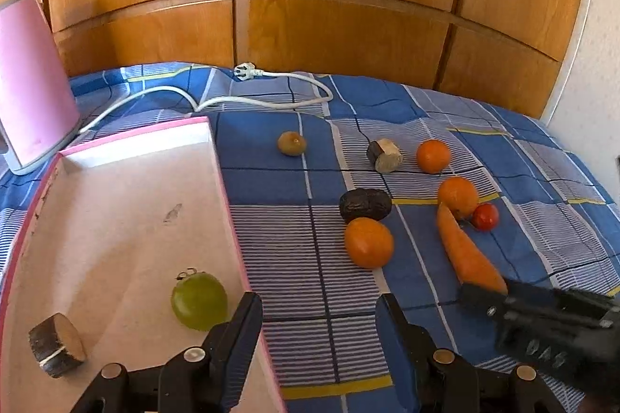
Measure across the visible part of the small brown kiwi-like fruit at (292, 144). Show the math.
Physical size ≈ 3.0 cm
Edges: (276, 144), (306, 144)
Apparent size = 306 - 276 = 30 px
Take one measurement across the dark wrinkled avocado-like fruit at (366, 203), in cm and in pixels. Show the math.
Physical size ≈ 4.1 cm
Edges: (338, 206), (391, 202)
Apparent size = sqrt((391 - 338)^2 + (206 - 202)^2) = 53 px
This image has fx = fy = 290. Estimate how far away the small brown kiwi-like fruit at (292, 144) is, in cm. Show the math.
Depth = focal length * physical size / apparent size = 290 * 3.0 / 30 = 29.0 cm
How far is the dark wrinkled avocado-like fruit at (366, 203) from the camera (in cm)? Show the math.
Depth = focal length * physical size / apparent size = 290 * 4.1 / 53 = 22.4 cm
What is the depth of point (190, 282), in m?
0.146
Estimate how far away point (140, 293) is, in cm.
16.4
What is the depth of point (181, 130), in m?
0.270
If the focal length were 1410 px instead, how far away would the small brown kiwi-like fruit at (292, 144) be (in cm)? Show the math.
Depth = focal length * physical size / apparent size = 1410 * 3.0 / 30 = 141.0 cm
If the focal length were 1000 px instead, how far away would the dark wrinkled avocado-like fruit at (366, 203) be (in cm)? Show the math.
Depth = focal length * physical size / apparent size = 1000 * 4.1 / 53 = 77.4 cm
